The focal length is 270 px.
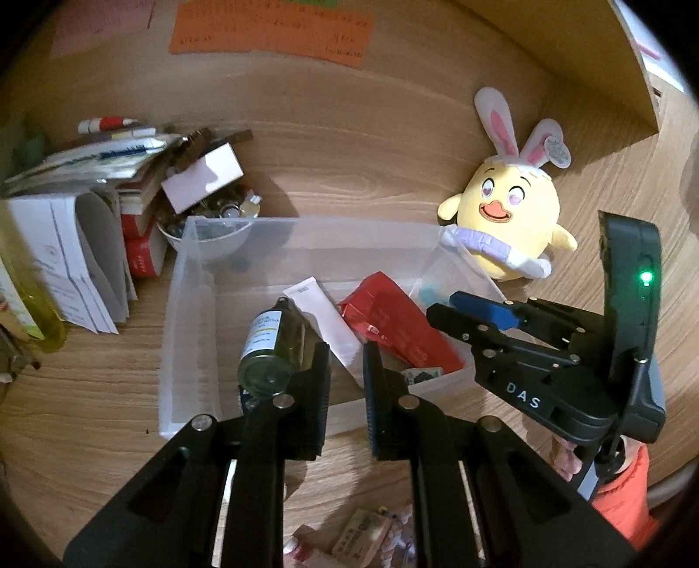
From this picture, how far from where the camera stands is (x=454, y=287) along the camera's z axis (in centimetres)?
27.2

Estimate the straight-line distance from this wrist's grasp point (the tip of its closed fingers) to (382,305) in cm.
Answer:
11.3

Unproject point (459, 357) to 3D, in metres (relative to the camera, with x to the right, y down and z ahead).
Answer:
(0.106, 0.072, 0.235)

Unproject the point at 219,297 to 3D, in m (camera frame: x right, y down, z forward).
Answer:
(-0.121, 0.015, 0.231)

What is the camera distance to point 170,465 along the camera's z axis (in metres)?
0.045

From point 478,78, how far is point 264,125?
29.1 centimetres

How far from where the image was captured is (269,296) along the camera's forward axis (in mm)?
248

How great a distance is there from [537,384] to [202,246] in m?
0.250

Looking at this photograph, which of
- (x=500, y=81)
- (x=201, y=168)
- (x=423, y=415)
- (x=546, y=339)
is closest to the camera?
(x=423, y=415)

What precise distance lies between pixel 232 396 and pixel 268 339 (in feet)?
0.208

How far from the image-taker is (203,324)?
7.31 inches

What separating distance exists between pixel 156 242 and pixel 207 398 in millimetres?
158

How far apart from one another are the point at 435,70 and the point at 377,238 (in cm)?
23.5

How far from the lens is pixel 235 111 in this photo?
223 mm

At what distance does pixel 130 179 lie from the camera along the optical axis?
0.140m

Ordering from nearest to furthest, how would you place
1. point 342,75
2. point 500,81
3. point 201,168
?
point 201,168 < point 342,75 < point 500,81

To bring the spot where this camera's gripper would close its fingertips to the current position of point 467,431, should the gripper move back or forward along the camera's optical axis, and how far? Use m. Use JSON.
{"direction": "back", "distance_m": 0.067}

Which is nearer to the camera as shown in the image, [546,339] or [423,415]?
[423,415]

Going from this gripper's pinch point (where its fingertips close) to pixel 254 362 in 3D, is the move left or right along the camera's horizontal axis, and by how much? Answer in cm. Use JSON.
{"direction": "left", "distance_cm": 5.4}

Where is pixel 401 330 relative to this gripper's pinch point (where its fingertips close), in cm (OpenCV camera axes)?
(4.7, 0.9, 10.2)

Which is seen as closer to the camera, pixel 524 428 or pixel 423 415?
pixel 423 415

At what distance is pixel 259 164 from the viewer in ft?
0.907

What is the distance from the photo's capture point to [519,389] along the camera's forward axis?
0.099 metres

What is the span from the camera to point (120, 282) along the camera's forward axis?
16.9 cm

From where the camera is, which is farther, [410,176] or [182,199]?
[410,176]

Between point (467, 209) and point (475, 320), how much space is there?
0.245 metres

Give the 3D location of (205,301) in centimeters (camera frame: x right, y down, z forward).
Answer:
(-12.2, 1.7, 20.4)
